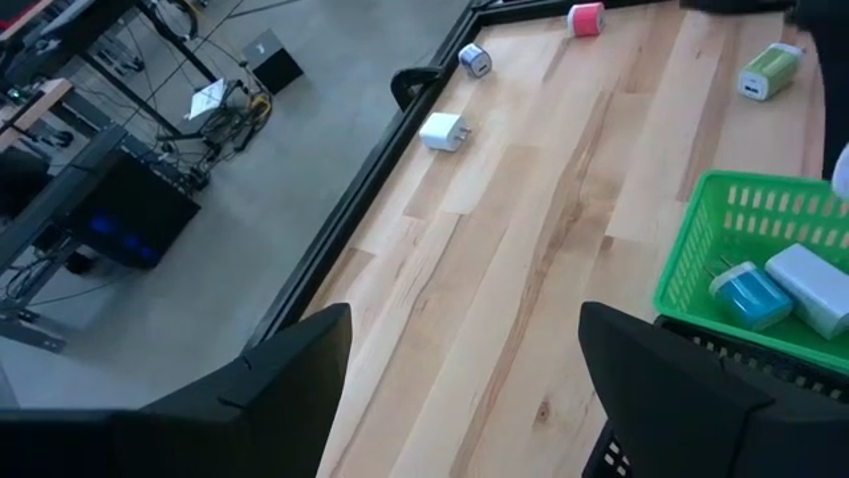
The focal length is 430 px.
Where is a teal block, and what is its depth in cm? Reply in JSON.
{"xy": [750, 295], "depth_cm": 26.3}
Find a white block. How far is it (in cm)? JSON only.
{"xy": [812, 284], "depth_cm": 24.6}
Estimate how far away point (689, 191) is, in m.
0.351
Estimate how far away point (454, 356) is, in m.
0.363
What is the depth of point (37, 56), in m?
2.464
